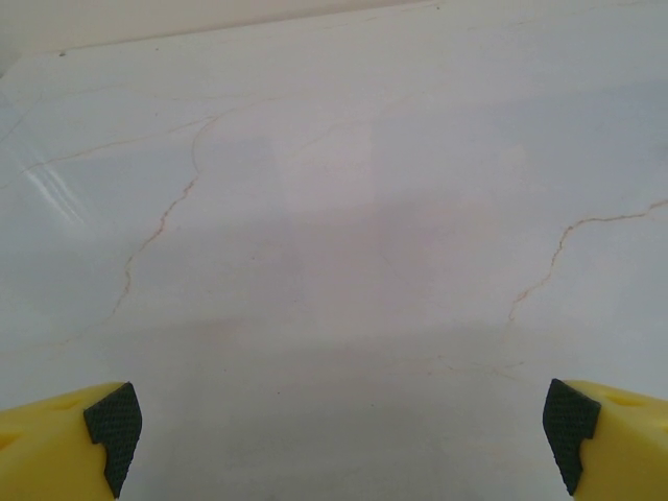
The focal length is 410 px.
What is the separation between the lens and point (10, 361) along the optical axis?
183 millimetres

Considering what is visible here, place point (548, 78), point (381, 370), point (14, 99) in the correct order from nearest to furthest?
1. point (381, 370)
2. point (548, 78)
3. point (14, 99)

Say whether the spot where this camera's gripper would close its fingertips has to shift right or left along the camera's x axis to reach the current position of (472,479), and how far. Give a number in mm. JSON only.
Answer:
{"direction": "right", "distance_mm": 44}

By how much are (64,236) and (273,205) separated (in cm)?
12.1

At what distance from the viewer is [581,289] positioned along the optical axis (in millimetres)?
176

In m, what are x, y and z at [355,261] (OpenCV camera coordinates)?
(0.010, 0.006, 0.199)

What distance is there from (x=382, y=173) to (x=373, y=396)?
0.129 m

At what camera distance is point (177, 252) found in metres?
0.215

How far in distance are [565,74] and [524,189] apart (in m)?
0.125

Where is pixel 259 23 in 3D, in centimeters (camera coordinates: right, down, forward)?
(-7.2, -21.7, 39.1)

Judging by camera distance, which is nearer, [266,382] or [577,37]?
[266,382]

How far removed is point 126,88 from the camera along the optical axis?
0.335 m

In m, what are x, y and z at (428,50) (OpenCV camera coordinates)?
(0.074, -0.158, 0.323)

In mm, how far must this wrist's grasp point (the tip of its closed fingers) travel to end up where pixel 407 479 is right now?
66

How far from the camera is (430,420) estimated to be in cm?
14.9

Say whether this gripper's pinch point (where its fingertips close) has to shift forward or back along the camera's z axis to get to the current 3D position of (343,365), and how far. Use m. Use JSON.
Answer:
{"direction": "forward", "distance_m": 0.072}

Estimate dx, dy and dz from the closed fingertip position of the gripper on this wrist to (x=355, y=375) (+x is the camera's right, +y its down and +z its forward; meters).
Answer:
(0.007, 0.015, 0.069)

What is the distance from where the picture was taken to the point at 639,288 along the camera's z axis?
17.4 cm

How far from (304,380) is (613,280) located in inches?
5.52

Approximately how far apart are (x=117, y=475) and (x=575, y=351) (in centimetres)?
15.9

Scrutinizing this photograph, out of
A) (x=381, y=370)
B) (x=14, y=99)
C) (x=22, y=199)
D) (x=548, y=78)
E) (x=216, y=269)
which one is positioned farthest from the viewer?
(x=14, y=99)

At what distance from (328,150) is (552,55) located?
0.621 ft

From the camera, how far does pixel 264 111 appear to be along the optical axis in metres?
0.292

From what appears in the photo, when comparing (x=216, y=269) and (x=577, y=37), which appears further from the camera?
(x=577, y=37)

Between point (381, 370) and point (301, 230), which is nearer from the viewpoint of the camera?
point (381, 370)

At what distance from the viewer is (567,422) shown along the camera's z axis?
0.280 feet

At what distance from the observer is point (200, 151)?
268 mm
